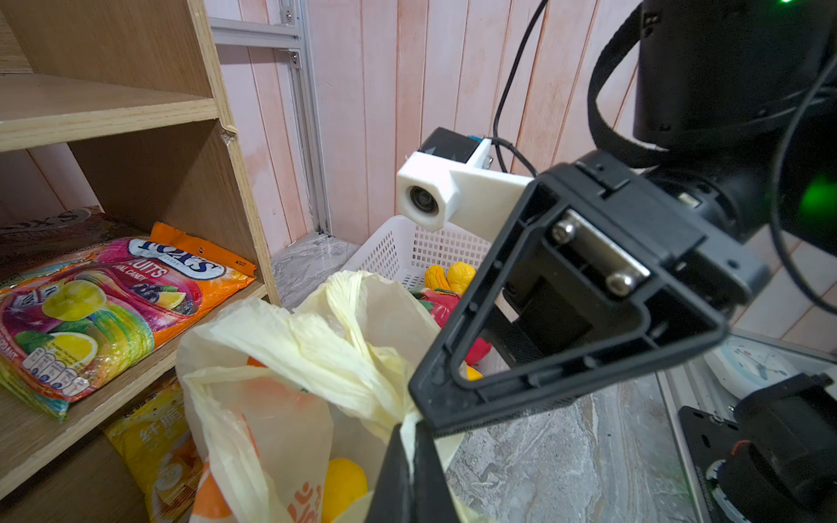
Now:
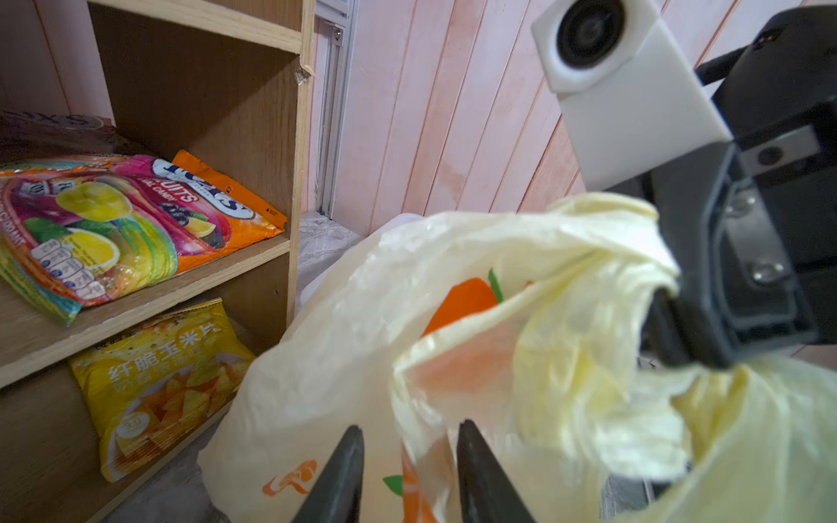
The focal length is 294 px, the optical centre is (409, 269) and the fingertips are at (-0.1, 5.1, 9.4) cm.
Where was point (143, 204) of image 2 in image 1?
[116, 291]
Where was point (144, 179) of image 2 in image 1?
[119, 264]
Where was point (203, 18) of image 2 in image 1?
[104, 125]
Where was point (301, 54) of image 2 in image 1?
[220, 117]
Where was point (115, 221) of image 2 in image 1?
[91, 316]
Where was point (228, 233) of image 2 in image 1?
[199, 297]
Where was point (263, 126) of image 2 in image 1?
[211, 187]
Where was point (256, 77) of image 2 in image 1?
[193, 146]
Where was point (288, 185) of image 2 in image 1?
[247, 235]
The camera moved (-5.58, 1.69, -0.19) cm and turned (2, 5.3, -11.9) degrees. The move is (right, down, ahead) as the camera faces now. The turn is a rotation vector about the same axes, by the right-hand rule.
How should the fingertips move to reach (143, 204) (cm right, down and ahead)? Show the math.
In image 1: (116, 291)
Lens distortion: small
Without the rotation = (116, 291) rotated by (-2, -5.3, 11.9) degrees = (57, 234)
Disparity in x = 57 − 143 = -86 px
Pixels from centre = 57 − 409 = -352 px
Depth = (focal length × move right − pixels from centre × move ahead) / disparity = (294 × (-5.58) − (-352) × (-0.19)) / (-86) = (-1640.52 − 66.88) / (-86) = -1707.4 / (-86) = 19.9 cm
Right of the camera ≈ -18.1 cm
Down from the camera ≈ -4.2 cm
Offset = (right, down, depth) − fingertips = (-18.1, -4.2, 19.9) − (-0.1, 5.1, 9.4) = (-18.0, -9.3, 10.5) cm
Between the fingers? no
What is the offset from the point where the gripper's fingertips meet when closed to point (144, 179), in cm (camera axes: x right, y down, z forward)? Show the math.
In image 1: (119, 264)
Lens distortion: small
Without the rotation = (119, 264) rotated by (-2, -5.3, 11.9) degrees = (68, 206)
Disparity in x = 68 − 144 = -76 px
Pixels from centre = 68 − 409 = -341 px
Depth = (focal length × move right − pixels from centre × move ahead) / disparity = (294 × (-5.58) − (-341) × (-0.19)) / (-76) = (-1640.52 − 64.79) / (-76) = -1705.31 / (-76) = 22.4 cm
Right of the camera ≈ -20.3 cm
Down from the camera ≈ -6.5 cm
Offset = (right, down, depth) − fingertips = (-20.3, -6.5, 22.4) − (-0.1, 5.1, 9.4) = (-20.2, -11.6, 13.0) cm
Between the fingers? no
